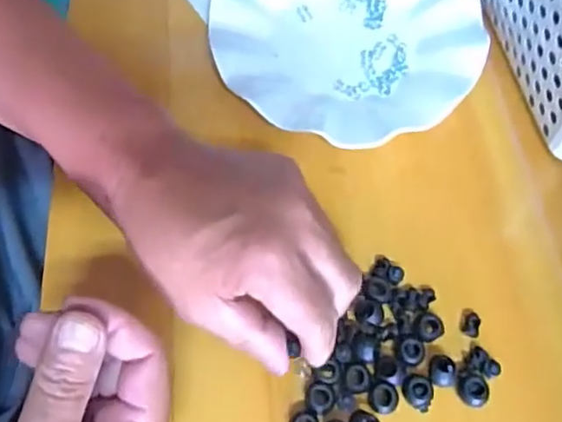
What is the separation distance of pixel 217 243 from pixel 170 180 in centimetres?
3.9

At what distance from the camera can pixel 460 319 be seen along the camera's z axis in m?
0.351

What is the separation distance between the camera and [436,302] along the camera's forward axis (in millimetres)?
353

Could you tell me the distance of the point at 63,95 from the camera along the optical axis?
29.4cm

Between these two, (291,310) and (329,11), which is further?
(329,11)

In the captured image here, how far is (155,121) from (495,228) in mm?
217

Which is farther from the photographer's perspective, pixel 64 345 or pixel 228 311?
pixel 228 311

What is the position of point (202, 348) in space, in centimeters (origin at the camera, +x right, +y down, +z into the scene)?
(-4.5, 7.5, 34.8)

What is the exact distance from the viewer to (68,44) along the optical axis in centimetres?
30.8

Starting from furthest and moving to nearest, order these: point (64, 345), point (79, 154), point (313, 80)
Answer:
point (313, 80), point (79, 154), point (64, 345)

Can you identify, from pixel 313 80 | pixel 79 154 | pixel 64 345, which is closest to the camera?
pixel 64 345

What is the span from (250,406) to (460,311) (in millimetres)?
127

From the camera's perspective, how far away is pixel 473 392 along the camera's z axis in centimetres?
32.6

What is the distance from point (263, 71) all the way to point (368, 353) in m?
0.192

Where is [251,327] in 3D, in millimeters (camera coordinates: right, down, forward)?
(-15, 55, 300)

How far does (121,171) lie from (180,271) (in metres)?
0.055

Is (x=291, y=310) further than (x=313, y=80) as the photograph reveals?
No

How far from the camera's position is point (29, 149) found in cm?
44.0

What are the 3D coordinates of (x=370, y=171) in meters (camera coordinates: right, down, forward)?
(0.056, -0.026, 0.389)

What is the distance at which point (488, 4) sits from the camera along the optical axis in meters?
0.423

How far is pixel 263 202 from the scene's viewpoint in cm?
27.2

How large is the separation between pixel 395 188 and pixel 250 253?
0.154 metres

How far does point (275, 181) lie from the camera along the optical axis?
0.284 m
